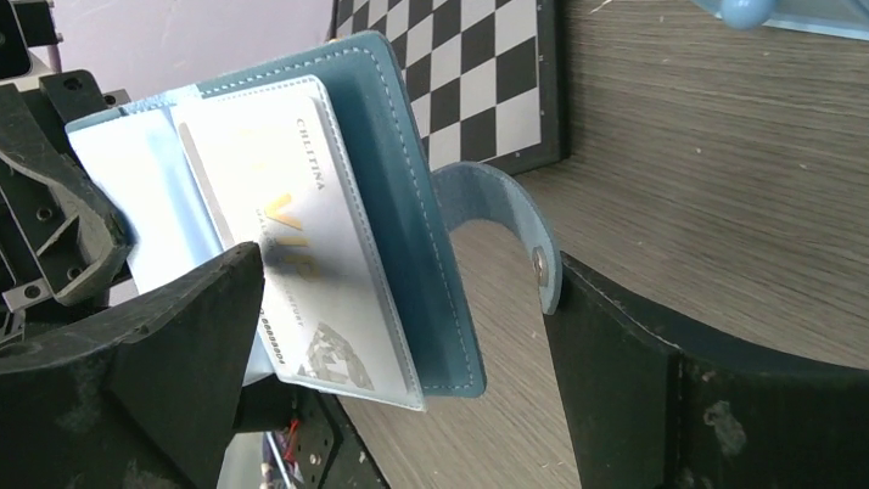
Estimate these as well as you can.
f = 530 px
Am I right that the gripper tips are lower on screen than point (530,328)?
No
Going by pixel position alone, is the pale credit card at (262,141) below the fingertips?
No
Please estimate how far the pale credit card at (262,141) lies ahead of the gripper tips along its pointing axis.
16 millimeters
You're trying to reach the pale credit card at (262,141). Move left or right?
Left
